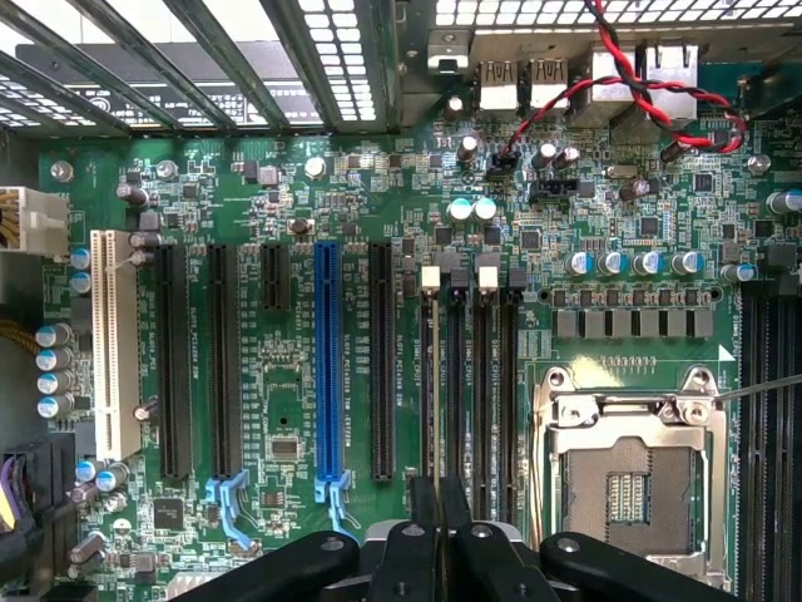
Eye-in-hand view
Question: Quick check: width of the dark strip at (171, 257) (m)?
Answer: 0.012

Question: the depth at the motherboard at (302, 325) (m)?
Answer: 0.195

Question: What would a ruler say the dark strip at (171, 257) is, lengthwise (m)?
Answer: 0.090

